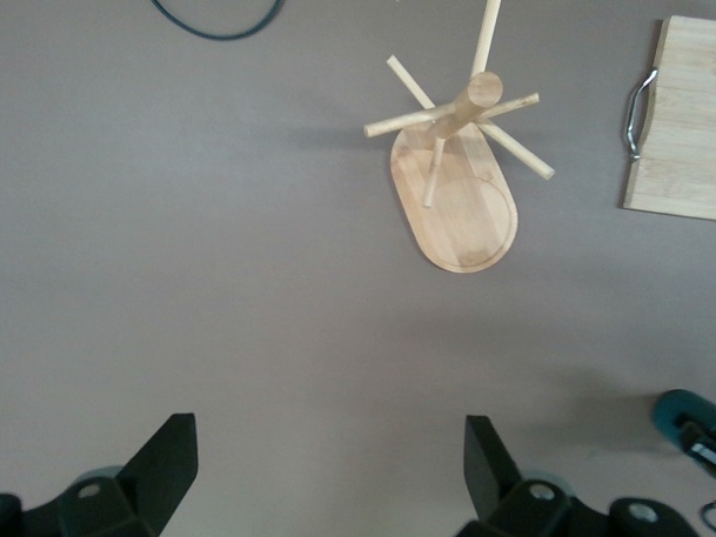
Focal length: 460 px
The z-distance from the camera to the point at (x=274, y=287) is 63.6 cm.
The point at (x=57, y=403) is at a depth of 66.6 cm.
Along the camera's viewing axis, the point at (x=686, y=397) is 62.6 cm out.
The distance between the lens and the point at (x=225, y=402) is 66.2 cm.
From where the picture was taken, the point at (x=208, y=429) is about 66.9 cm away.
